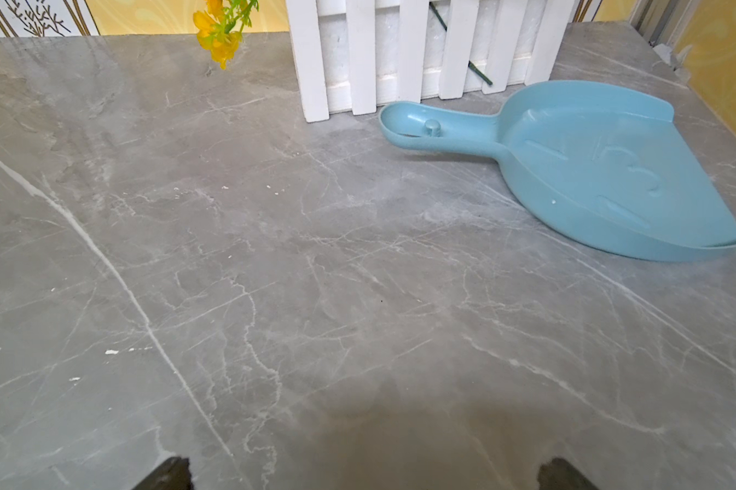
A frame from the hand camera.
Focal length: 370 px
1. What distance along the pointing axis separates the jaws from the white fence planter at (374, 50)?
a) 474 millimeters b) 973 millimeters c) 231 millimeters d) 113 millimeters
c
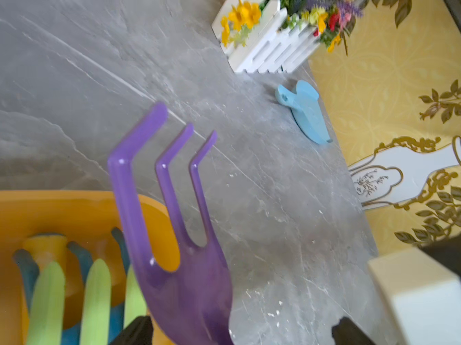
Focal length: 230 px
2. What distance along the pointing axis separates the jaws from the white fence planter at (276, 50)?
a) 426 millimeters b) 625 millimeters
a
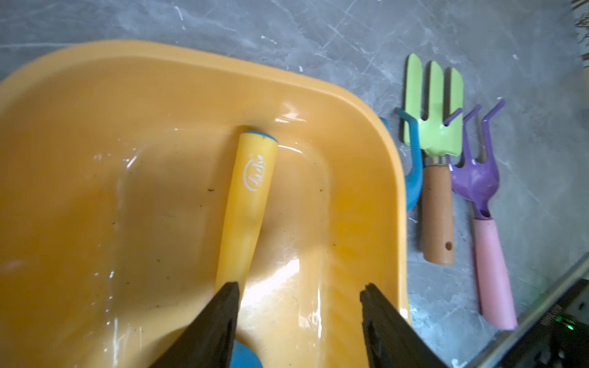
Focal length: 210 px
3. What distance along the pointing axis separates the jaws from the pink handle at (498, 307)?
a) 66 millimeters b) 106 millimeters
a
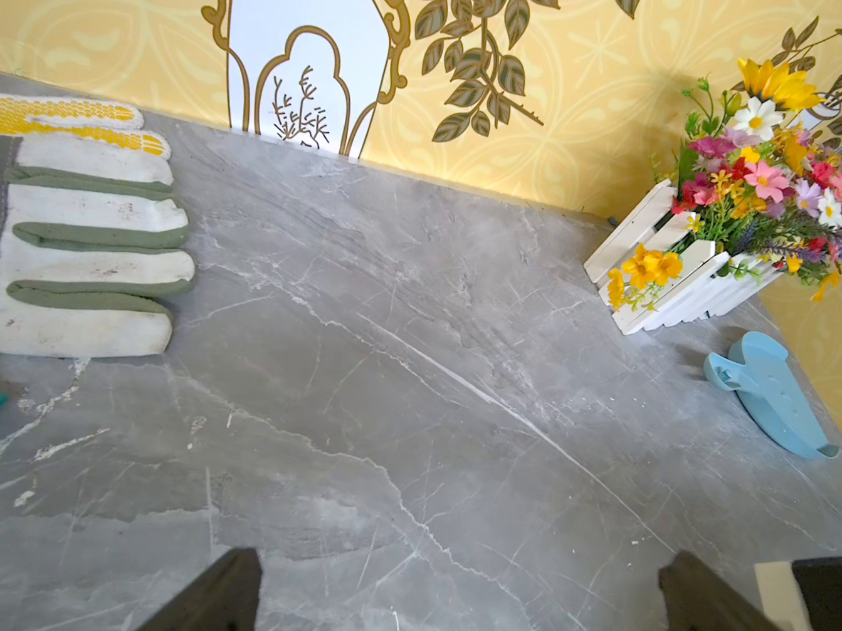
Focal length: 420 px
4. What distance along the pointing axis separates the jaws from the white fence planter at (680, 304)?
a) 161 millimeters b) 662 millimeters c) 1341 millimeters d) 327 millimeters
d
